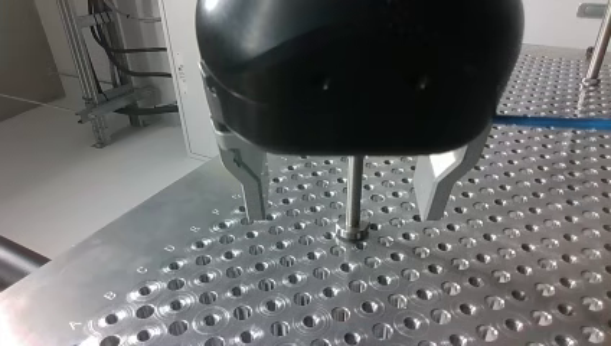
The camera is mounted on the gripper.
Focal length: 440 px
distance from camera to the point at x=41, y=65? 227.1 cm.
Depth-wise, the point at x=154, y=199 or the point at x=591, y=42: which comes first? The point at x=154, y=199.
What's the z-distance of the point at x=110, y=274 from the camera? 22.6 cm.
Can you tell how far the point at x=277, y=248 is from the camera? 24.4 cm.
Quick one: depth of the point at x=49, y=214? 150.0 cm.
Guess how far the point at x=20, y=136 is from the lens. 203.6 cm.
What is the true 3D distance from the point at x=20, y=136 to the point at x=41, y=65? 45.8 cm.
